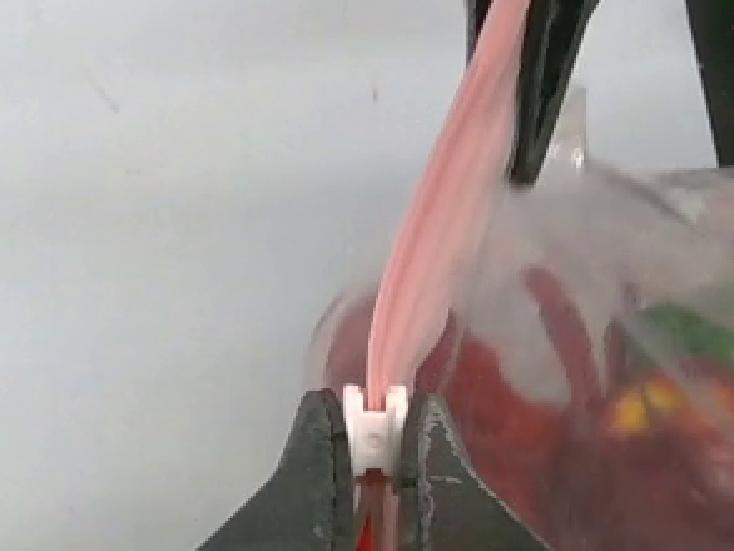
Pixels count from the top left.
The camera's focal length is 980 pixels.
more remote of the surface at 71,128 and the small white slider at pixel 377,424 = surface at 71,128
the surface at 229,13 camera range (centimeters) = 52.6
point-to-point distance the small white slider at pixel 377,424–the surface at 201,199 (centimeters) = 37.7
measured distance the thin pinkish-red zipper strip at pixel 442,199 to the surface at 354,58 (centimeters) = 37.7
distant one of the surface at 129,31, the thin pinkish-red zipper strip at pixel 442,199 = surface at 129,31
